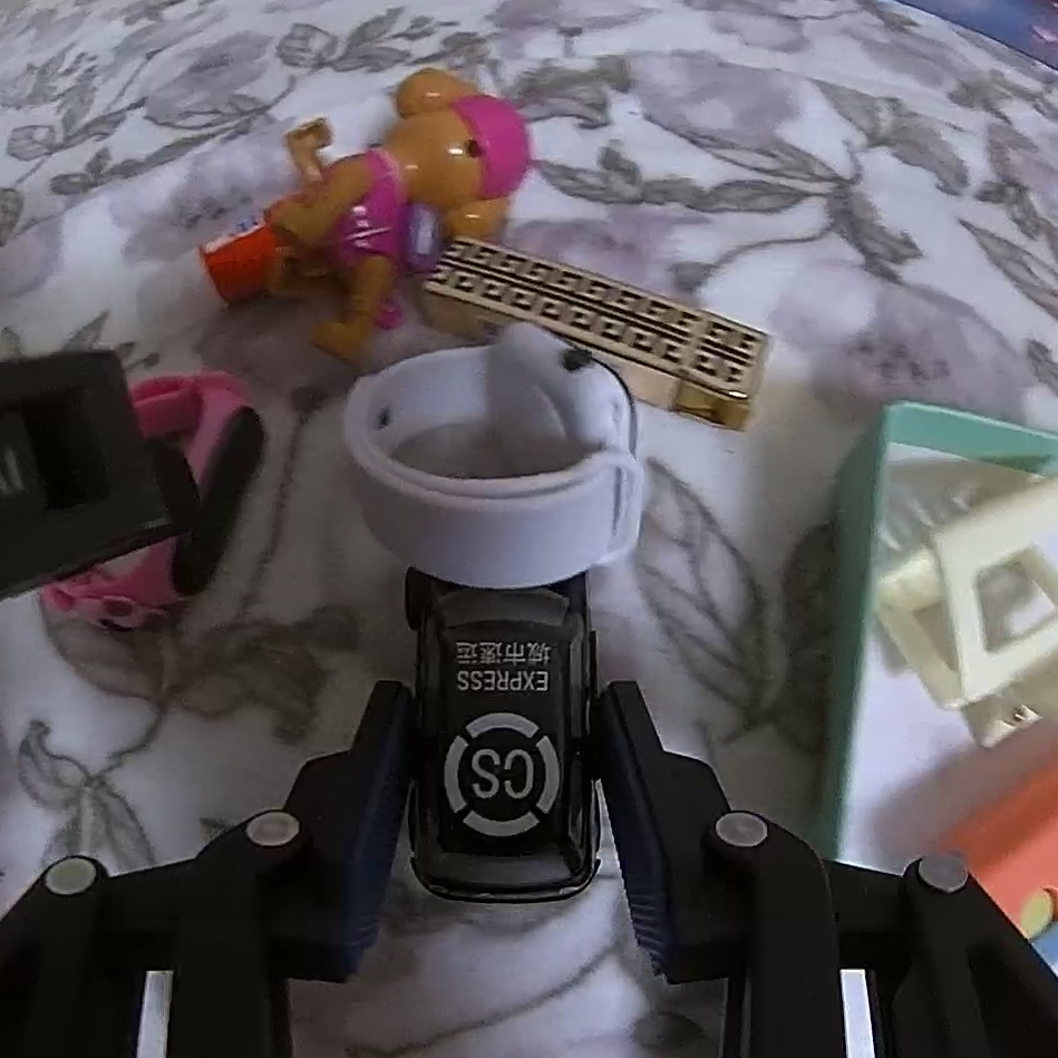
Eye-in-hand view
Prompt: To list the black toy car at (500,739) ahead of the cream hair clip at (999,594) when naming things across the image from one edge to the other, which edge, right or left, do you begin at?
[A] right
[B] left
Response: [B]

Prompt: Taking min over x of the image's centre point and the cream hair clip at (999,594), which would be picked, the centre or the object?
[A] the centre
[B] the object
Response: [A]

Prompt: If the photo were flipped vertically, which side would the orange glue stick at (241,265) be on, left or right?
[A] right
[B] left
Response: [B]

Prompt: After a horizontal flip of the picture, which one should I tell a viewer is the rightmost, the white wristband at (497,505) or the orange glue stick at (241,265)?
[A] the white wristband
[B] the orange glue stick
Response: [B]

Prompt: If the wrist camera were rolled a full turn about its viewing axis before the shot, which side of the pink-and-brown toy dog at (397,204) would the gold patterned bar at (598,327) appear on, right or left?
[A] left
[B] right
Response: [B]

Prompt: In a depth map where nearer surfaces are rendered brighter, which of the black toy car at (500,739) or the orange glue stick at (241,265) would appear darker?
[A] the orange glue stick
[B] the black toy car
Response: [A]

